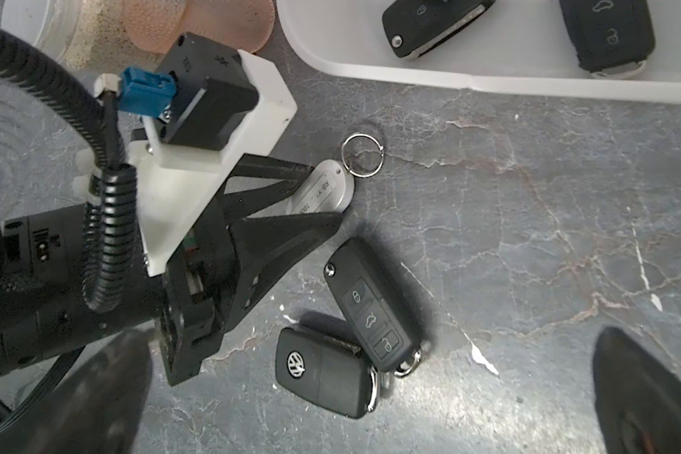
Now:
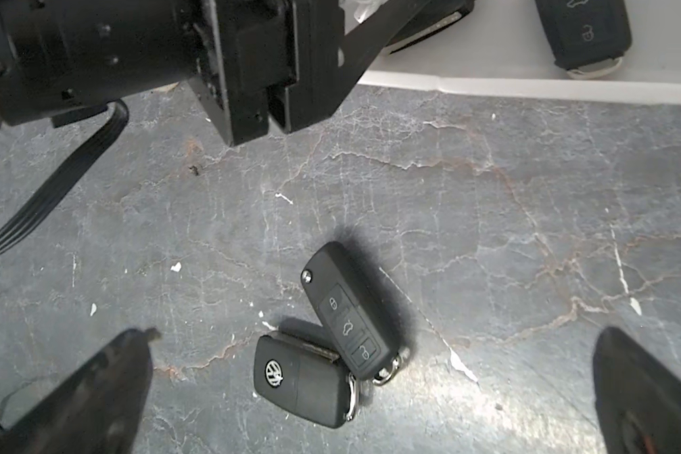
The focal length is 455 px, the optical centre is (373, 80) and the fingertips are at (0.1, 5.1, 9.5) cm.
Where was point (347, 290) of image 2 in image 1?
[370, 284]
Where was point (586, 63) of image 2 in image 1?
[610, 65]
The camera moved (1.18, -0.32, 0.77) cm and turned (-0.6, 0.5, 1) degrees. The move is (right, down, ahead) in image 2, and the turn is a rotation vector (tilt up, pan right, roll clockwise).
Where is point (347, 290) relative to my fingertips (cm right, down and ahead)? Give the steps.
Same point in image 1: (370, 284)
Lens distortion: small
With the camera's turn undone = (370, 284) rotated by (0.6, -0.5, -1) degrees = (370, 278)
Parallax in x = 370 − 347 = 23 px
Pixels from centre = 370 − 373 = -3 px
Depth = (focal length × move right − pixels from centre × move ahead) / parallax = (455 × 1.18 − (-3) × 0.77) / 23 = (536.9 − (-2.31)) / 23 = 539.21 / 23 = 23.4 cm
Right of the camera ≈ -1.3 cm
Down from the camera ≈ 10.1 cm
From the fingertips = (right, down, depth) − fingertips = (-1.3, 10.1, 23.4) − (0.1, 5.1, 9.5) = (-1.4, 5.0, 13.9) cm
If I closed now, would that point be between the fingertips? no
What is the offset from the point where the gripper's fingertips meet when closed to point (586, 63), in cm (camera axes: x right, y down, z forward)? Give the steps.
Same point in image 1: (610, 65)
Lens distortion: small
With the camera's turn undone = (610, 65) rotated by (0.6, -0.5, -1) degrees = (605, 56)
Parallax in x = 605 − 586 = 19 px
Pixels from centre = 605 − 373 = 232 px
Depth = (focal length × move right − pixels from centre × move ahead) / parallax = (455 × 1.18 − 232 × 0.77) / 19 = (536.9 − 178.64) / 19 = 358.26 / 19 = 18.9 cm
Right of the camera = (x − centre x) × depth / focal length = (586 − 373) × 18.9 / 455 = 8.8 cm
Down from the camera = (y − centre y) × depth / focal length = (63 − 80) × 18.9 / 455 = -0.7 cm
From the fingertips = (right, down, depth) − fingertips = (8.8, -0.7, 18.9) − (0.1, 5.1, 9.5) = (8.7, -5.8, 9.4) cm
If I closed now, would that point be between the fingertips? no
